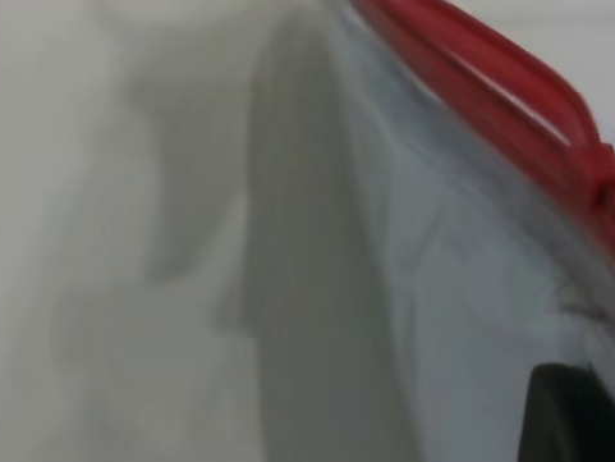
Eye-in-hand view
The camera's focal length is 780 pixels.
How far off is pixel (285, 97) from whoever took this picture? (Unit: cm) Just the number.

34.3

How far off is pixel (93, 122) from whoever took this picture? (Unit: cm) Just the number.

32.4

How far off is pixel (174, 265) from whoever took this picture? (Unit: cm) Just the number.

30.2

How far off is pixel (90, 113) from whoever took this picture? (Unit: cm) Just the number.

32.5

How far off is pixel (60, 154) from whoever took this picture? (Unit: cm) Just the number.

31.4

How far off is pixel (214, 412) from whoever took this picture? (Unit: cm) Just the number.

27.8

